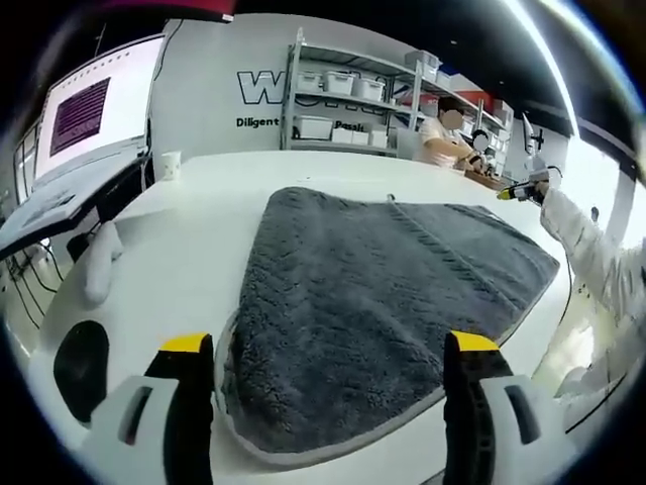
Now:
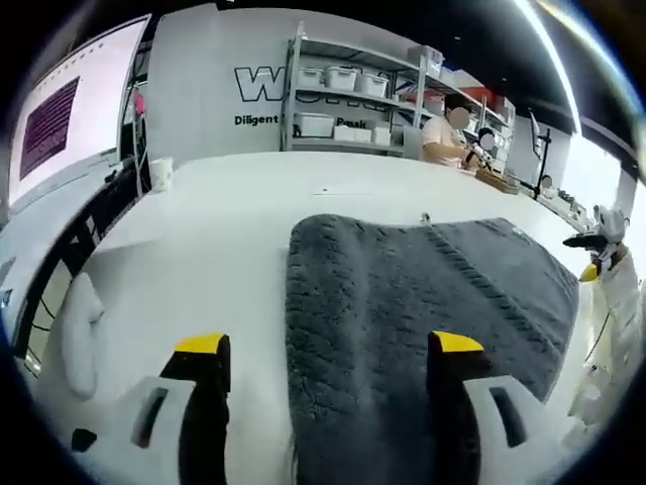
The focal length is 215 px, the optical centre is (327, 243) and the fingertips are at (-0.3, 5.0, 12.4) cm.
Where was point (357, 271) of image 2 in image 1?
[314, 230]
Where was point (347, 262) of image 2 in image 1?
[305, 222]
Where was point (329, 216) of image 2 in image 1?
[297, 188]
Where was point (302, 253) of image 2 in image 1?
[266, 214]
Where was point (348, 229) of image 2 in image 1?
[311, 198]
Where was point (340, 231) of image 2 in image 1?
[304, 199]
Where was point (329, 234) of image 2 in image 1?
[293, 198]
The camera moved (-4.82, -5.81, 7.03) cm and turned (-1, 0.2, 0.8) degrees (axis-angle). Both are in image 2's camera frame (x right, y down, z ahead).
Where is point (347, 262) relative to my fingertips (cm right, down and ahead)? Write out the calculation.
Match in image 1: (305, 222)
Lens distortion: small
Without the rotation = (305, 222) rotated by (1, -0.2, -0.8) degrees = (304, 219)
Disparity in x = 304 - 347 = -43 px
Pixels from centre = 304 - 327 = -23 px
Depth = (focal length * move right - pixels from centre * move ahead) / disparity = (215 * (-4.82) - (-23) * 7.03) / (-43) = (-1036.3 - (-161.69)) / (-43) = -874.61 / (-43) = 20.3 cm
Right of the camera = (x - centre x) * depth / focal length = (347 - 327) * 20.3 / 215 = 1.9 cm
Down from the camera = (y - centre y) * depth / focal length = (262 - 243) * 20.3 / 215 = 1.8 cm
Offset = (right, down, depth) - fingertips = (1.9, 1.8, 20.3) - (-0.3, 5.0, 12.4) = (2.2, -3.2, 7.9) cm
If I closed now, would that point be between the fingertips? no
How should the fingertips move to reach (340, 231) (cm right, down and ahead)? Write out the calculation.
Match in image 1: (304, 199)
Lens distortion: small
Without the rotation = (304, 199) rotated by (1, -0.2, -0.8) degrees = (303, 195)
Disparity in x = 303 - 340 = -37 px
Pixels from centre = 303 - 327 = -24 px
Depth = (focal length * move right - pixels from centre * move ahead) / disparity = (215 * (-4.82) - (-24) * 7.03) / (-37) = (-1036.3 - (-168.72)) / (-37) = -867.58 / (-37) = 23.4 cm
Right of the camera = (x - centre x) * depth / focal length = (340 - 327) * 23.4 / 215 = 1.4 cm
Down from the camera = (y - centre y) * depth / focal length = (231 - 243) * 23.4 / 215 = -1.3 cm
Offset = (right, down, depth) - fingertips = (1.4, -1.3, 23.4) - (-0.3, 5.0, 12.4) = (1.7, -6.3, 11.0) cm
If I closed now, would that point be between the fingertips? no
